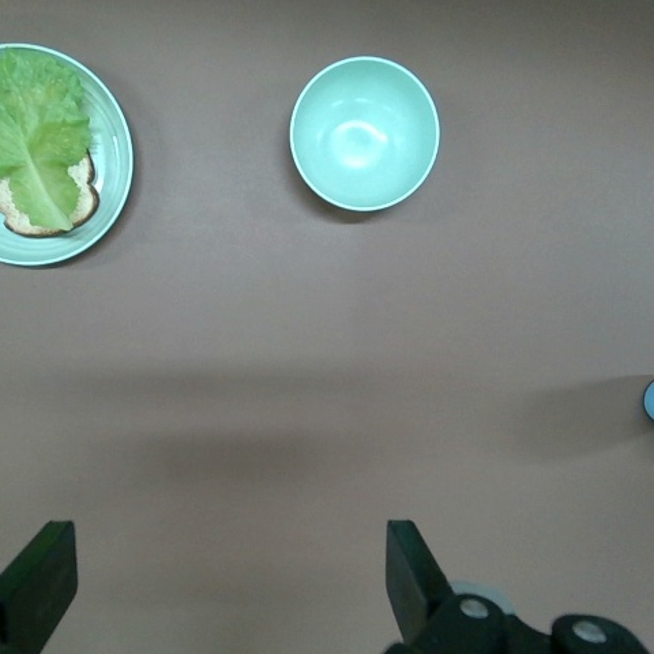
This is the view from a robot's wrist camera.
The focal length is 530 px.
Input: How far should you strafe to line up with the green bowl @ column 365, row 126? (in m)
Output: 0.106 m to the right
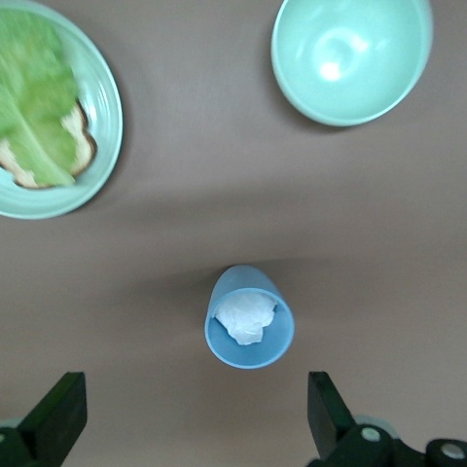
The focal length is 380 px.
Input: How far should you strafe to line up with the cup? (in m)
Output: 0.031 m to the right
